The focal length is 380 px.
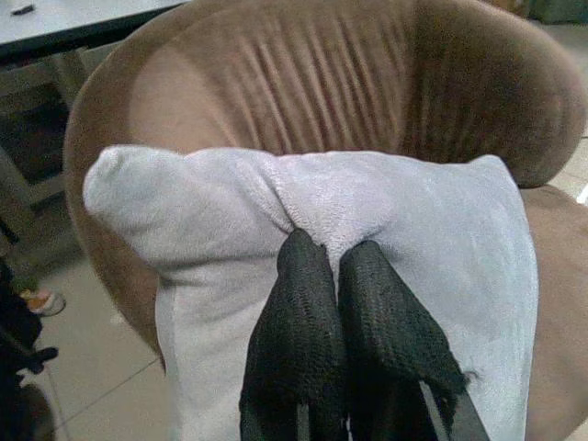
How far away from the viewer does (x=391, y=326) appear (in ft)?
0.211

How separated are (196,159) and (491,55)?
728mm

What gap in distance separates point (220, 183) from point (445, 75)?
71.7 cm

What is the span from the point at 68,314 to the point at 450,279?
1.172m

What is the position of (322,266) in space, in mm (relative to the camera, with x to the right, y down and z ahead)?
(6, 10, 82)

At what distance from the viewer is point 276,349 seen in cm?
6.3

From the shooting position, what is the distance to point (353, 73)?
69.7 cm

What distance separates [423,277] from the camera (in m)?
0.114

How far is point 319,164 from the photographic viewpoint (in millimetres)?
115

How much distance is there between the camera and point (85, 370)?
0.916m

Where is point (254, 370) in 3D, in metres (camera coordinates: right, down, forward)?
(-0.007, 0.026, 0.064)

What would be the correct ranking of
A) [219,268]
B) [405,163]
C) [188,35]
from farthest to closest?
1. [188,35]
2. [405,163]
3. [219,268]

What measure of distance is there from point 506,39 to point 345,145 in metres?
0.333

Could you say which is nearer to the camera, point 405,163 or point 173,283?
point 173,283

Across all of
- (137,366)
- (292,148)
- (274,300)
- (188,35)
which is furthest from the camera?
(137,366)

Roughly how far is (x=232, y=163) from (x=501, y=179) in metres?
0.164

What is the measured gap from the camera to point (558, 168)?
723 millimetres

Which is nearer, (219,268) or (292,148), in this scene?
(219,268)

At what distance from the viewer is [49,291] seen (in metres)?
1.033

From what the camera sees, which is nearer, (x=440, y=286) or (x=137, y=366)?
(x=440, y=286)

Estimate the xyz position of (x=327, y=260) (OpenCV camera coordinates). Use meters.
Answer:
(0.007, 0.010, 0.089)

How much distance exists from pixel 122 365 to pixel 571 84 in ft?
3.659

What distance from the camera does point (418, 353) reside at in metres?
0.061
